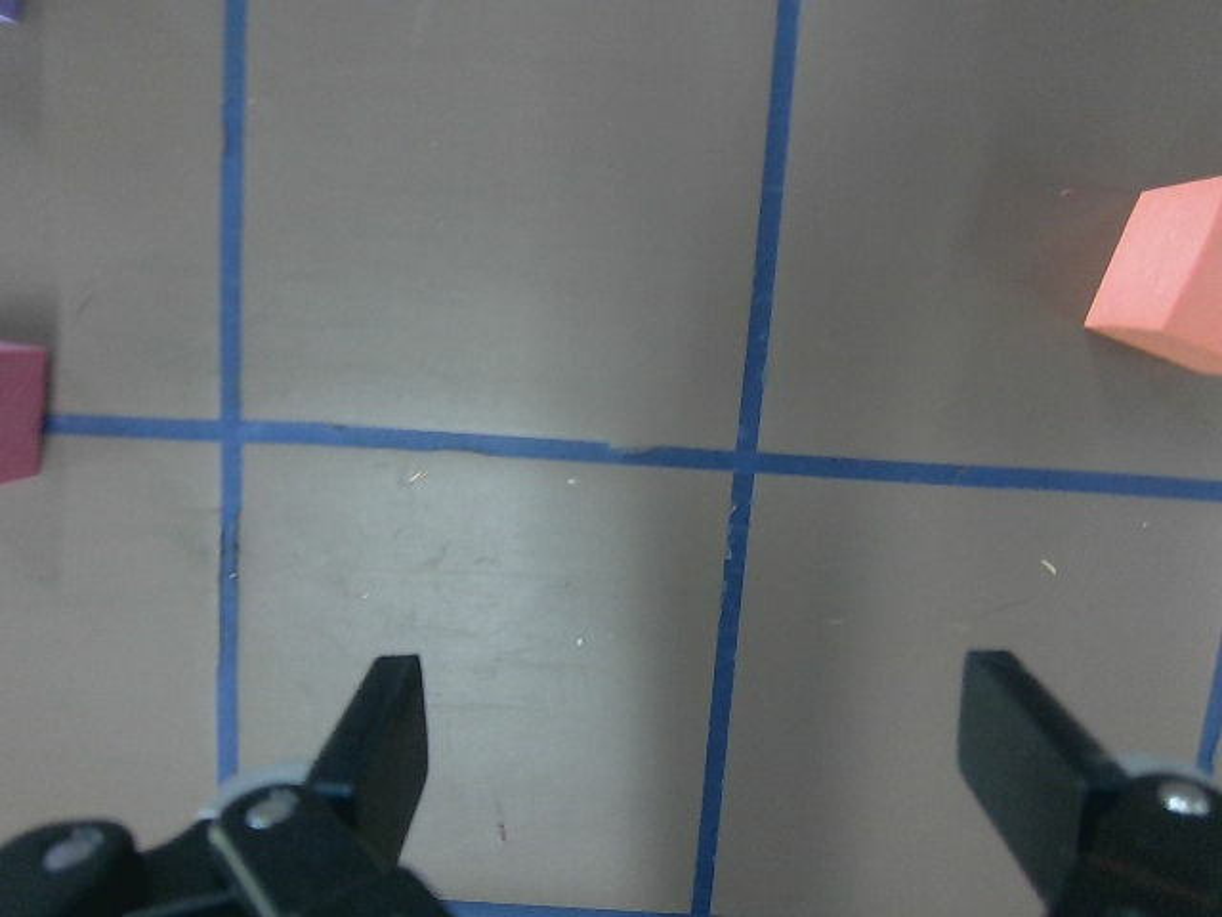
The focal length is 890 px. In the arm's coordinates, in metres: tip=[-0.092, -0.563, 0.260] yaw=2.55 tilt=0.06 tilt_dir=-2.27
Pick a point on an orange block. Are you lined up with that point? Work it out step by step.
Orange block: at (1159, 291)
Spot straight below the gripper: (660, 460)
Gap right in the image ≈ 0.199 m
Gap up in the image ≈ 0.073 m
Image right, in the arm's axes = (cos(yaw), sin(yaw)) = (cos(2.55), sin(2.55)) = (-0.830, 0.558)
Image up, in the arm's axes = (-sin(yaw), cos(yaw)) = (-0.558, -0.830)
Move = gap right × image right + gap up × image up = 0.199 × (-0.830, 0.558) + 0.073 × (-0.558, -0.830) = (-0.206, 0.050) m
Goal = tip + move = (-0.092, -0.563) + (-0.206, 0.050) = (-0.298, -0.513) m
Distance to move = √((-0.206)² + 0.050²) = 0.212 m
Lined up (within 0.02 m)? 0.212 ≥ 0.02, so no
